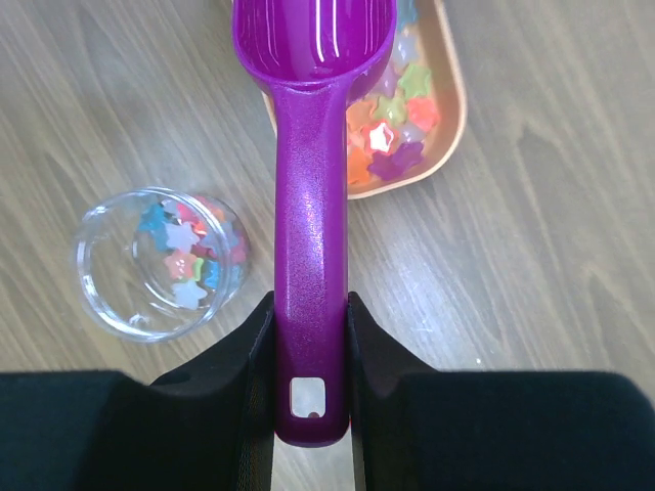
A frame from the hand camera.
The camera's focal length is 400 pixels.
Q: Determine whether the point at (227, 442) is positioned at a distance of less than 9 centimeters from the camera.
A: Yes.
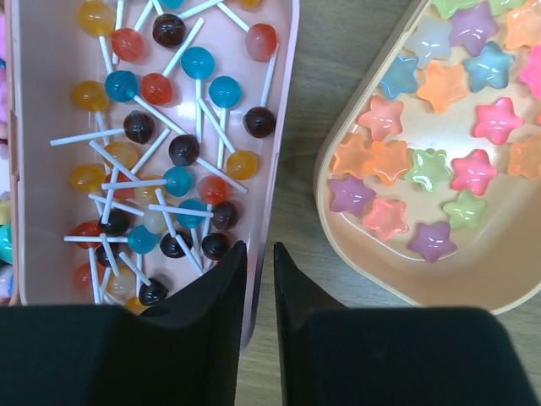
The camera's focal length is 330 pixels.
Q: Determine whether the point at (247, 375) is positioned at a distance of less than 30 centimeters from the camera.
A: Yes.
